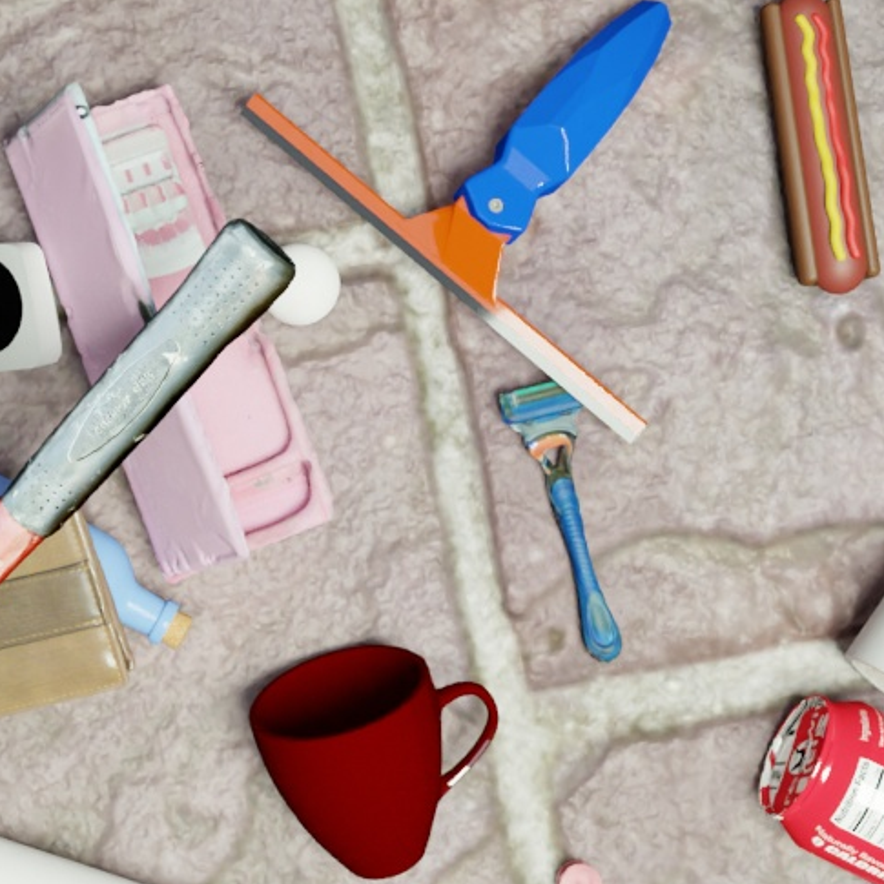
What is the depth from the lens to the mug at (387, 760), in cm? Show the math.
Edges: (474, 682), (358, 877)
Real size across the view ≈ 10.6 cm
Size in the image = √((474 − 358)² + (877 − 682)²) = 227 px
Focal length ≈ 1670 px
Depth = focal length × real size ÷ size in the image = 1670 × 10.6 ÷ 227 = 78.0 cm
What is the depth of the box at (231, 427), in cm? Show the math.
Edges: (77, 84), (253, 551)
Real size across the view ≈ 23.4 cm
Size in the image = √((253 − 77)² + (551 − 84)²) = 499 px
Depth = focal length × real size ÷ size in the image = 1670 × 23.4 ÷ 499 = 78.3 cm
